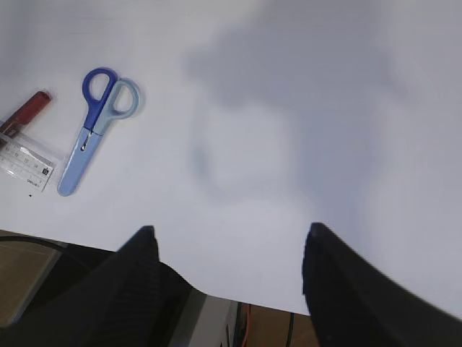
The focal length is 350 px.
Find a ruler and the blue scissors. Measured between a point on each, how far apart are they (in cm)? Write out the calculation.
Ruler: at (19, 162), depth ≈ 33.3 cm
Blue scissors: at (102, 113), depth ≈ 31.3 cm
Difference in the image plane ≈ 9.4 cm
Depth difference = 33.3 - 31.3 = 2.0 cm
Distance = sqrt(difference in the image plane^2 + depth difference^2) = sqrt(9.4^2 + 2.0^2) = 9.6 cm
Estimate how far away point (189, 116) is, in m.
0.31
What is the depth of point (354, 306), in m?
0.08
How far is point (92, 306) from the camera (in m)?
0.07
